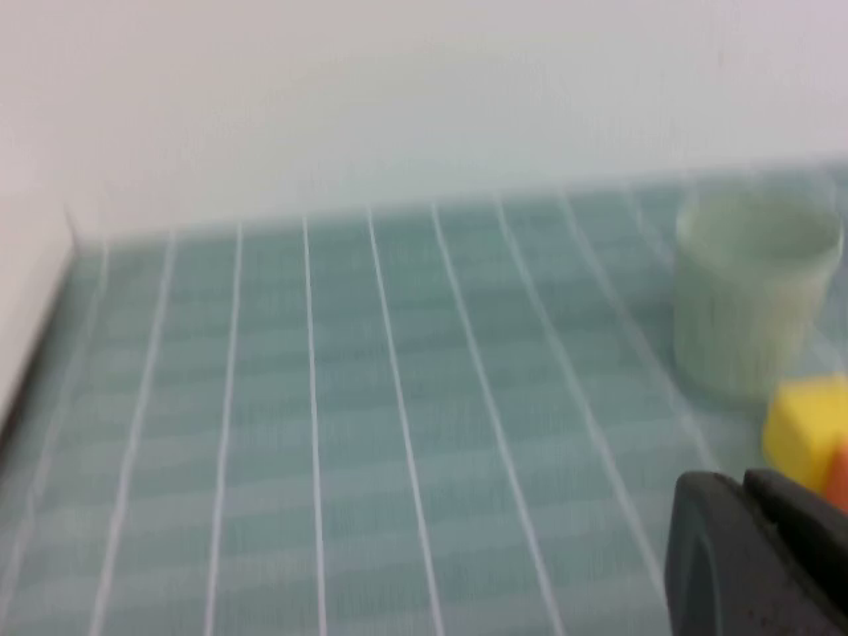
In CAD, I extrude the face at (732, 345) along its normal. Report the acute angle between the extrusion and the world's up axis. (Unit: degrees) roughly 83°
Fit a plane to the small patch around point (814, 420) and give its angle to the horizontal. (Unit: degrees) roughly 5°
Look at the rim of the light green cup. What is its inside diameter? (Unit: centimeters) roughly 7.3 cm
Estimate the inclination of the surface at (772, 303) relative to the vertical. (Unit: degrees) roughly 5°
